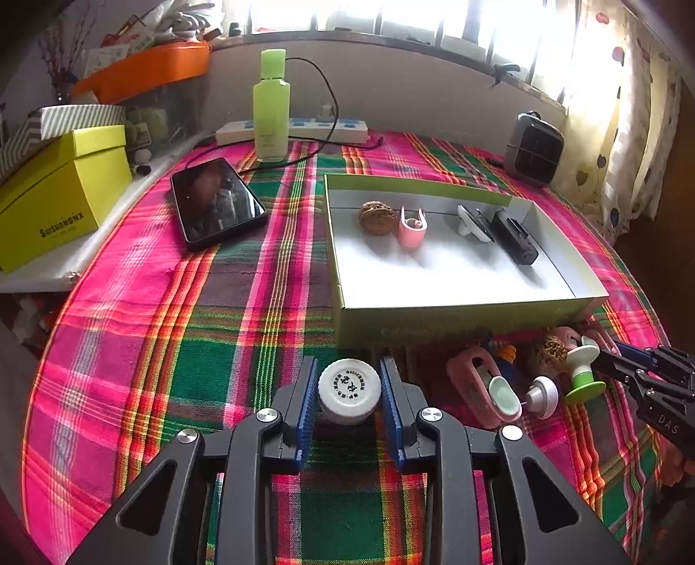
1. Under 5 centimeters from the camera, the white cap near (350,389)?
no
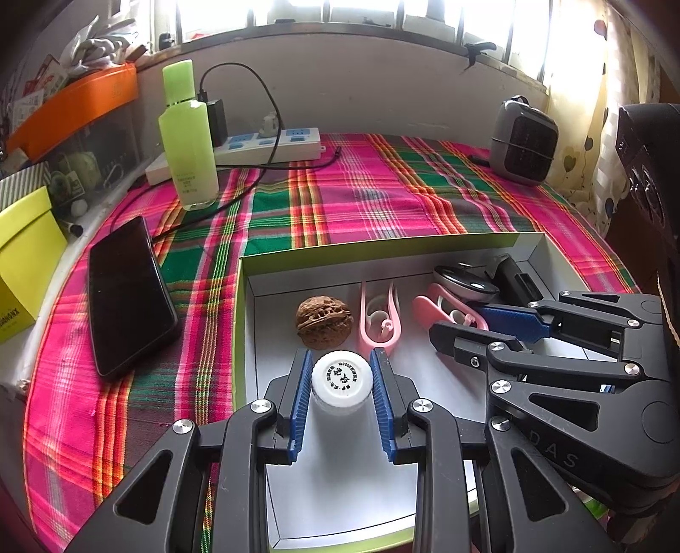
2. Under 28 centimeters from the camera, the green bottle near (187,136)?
yes
